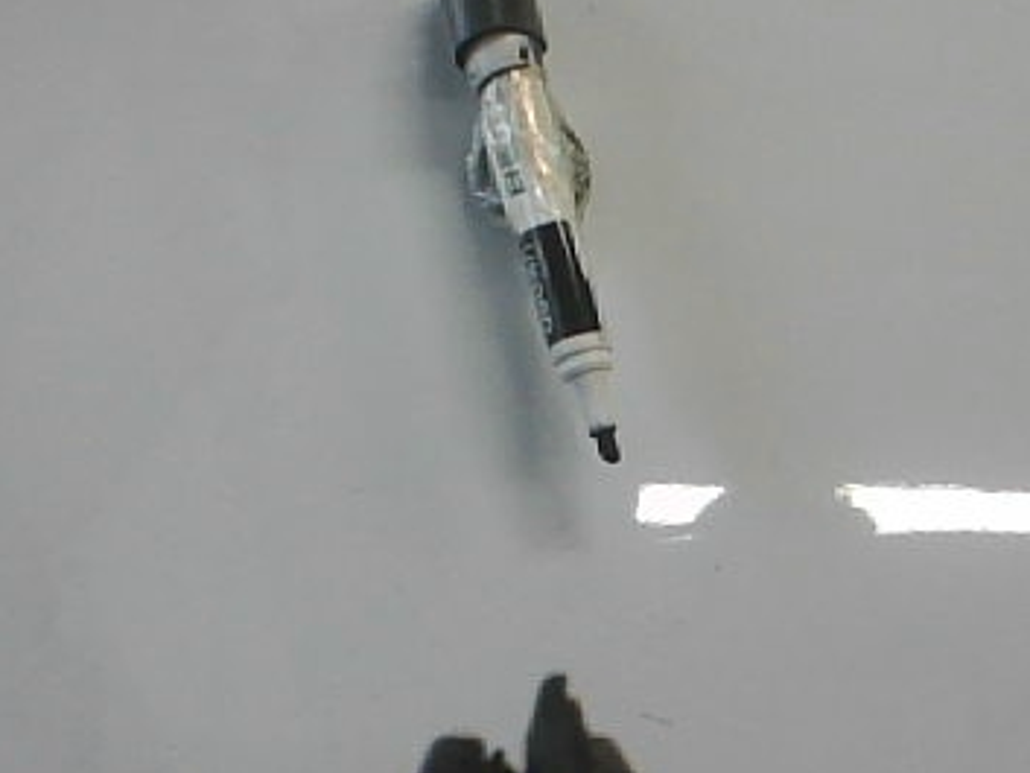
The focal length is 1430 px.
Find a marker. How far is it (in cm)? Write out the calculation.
Position in the image: (532, 176)
Edges: (491, 206), (588, 175)
Size in pixels = sqrt((588 - 491)^2 + (206 - 175)^2) = 102 px
Actual size ≈ 2.6 cm
Depth = focal length * actual size / size in pixels = 1430 * 2.6 / 102 = 36.5 cm
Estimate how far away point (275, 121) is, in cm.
37.1
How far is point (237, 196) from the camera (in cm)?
36.9
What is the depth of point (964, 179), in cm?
36.9
